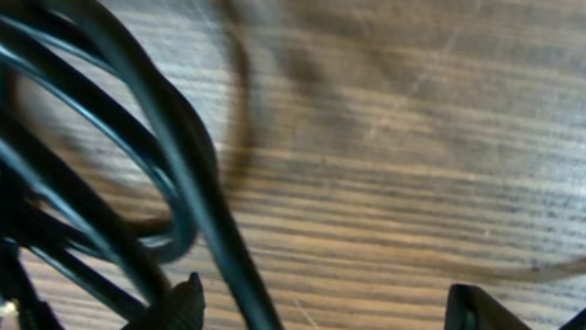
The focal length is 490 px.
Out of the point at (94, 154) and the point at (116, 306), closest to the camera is the point at (94, 154).
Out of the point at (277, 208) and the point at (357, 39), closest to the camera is the point at (357, 39).
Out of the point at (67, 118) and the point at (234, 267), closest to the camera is the point at (234, 267).
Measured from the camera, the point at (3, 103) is 5.6 inches away.
